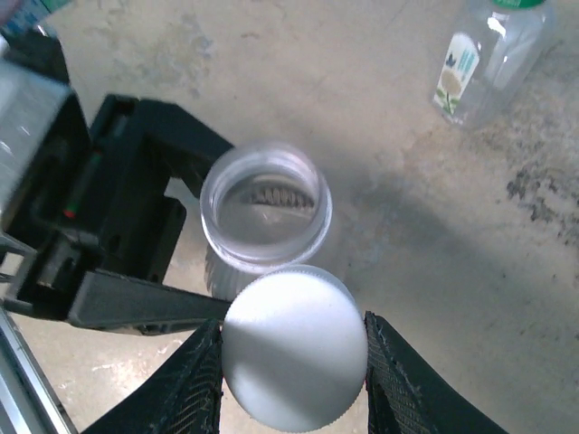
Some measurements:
more remote of the label seen at (458, 69) and the spot at pixel (287, 355): The label seen at (458, 69).
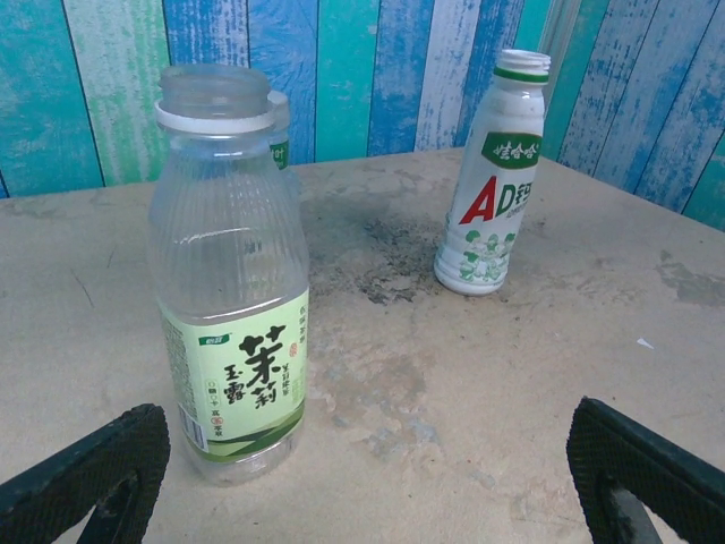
more remote of the bench seen at (453, 397) and the spot at pixel (335, 478): The bench seen at (453, 397).
